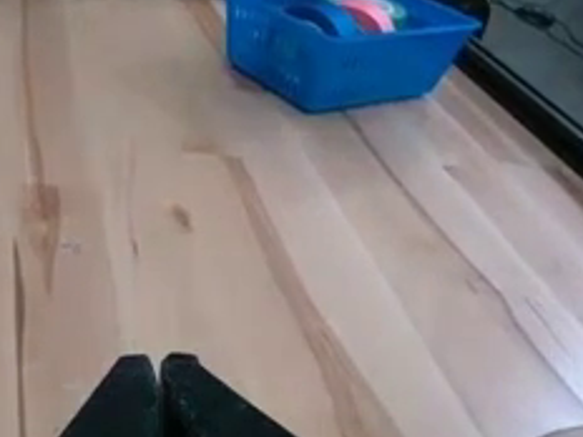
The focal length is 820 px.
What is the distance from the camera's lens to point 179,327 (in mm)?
333

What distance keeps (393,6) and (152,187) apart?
261mm

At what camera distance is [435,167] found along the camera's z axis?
528 millimetres

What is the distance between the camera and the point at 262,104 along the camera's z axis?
55.0 cm

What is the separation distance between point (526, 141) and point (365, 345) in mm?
285

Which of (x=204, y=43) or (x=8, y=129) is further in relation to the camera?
(x=204, y=43)

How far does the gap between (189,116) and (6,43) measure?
0.14m

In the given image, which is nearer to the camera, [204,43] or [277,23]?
[277,23]

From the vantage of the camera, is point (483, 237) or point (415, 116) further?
point (415, 116)

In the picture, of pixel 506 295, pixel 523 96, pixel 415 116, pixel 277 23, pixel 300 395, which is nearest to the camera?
pixel 300 395

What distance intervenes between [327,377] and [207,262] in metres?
0.08

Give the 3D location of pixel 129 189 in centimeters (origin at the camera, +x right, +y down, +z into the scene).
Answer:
(-8.3, -1.5, 41.5)

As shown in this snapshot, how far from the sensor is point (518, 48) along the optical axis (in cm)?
378.1

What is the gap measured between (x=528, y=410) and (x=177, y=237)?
0.544 feet

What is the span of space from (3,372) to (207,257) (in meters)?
0.12

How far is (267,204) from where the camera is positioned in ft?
1.44

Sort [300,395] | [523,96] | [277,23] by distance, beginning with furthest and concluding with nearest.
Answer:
[523,96], [277,23], [300,395]

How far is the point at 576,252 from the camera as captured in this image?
47.9 cm

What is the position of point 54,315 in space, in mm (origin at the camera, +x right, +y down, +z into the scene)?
(-95, 39, 317)

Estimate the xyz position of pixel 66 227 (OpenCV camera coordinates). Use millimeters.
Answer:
(-104, 4, 371)

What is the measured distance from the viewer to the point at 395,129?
1.847ft

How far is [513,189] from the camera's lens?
1.725 feet

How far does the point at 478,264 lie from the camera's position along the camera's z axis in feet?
1.44
